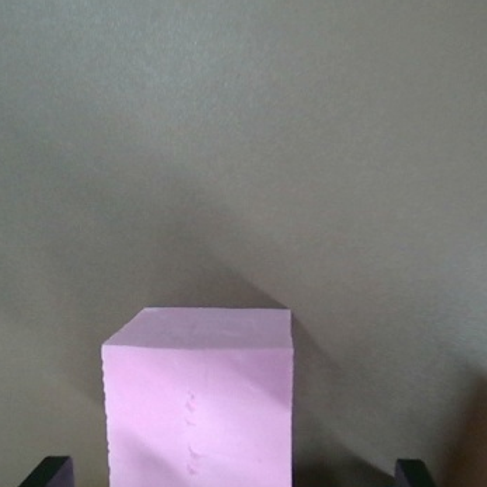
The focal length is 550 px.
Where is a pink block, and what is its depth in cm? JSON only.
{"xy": [197, 376], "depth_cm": 17.7}
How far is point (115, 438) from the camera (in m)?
0.181
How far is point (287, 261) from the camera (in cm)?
23.2
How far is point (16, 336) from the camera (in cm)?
24.0
